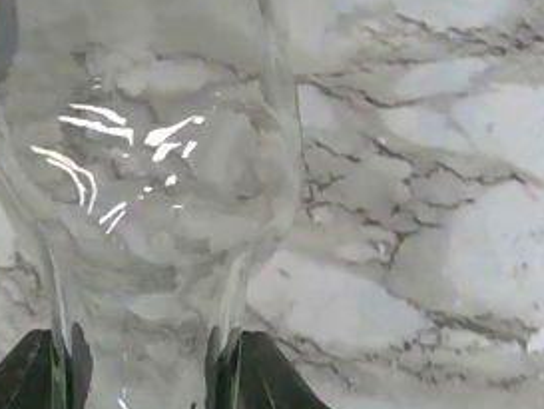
* **lens-to-spot at pixel (160, 128) distance:** 0.13 meters
* **range to the spot at pixel (270, 220):** 0.14 meters
* **farthest of the spot at pixel (204, 90) and the spot at pixel (361, 120):** The spot at pixel (361, 120)
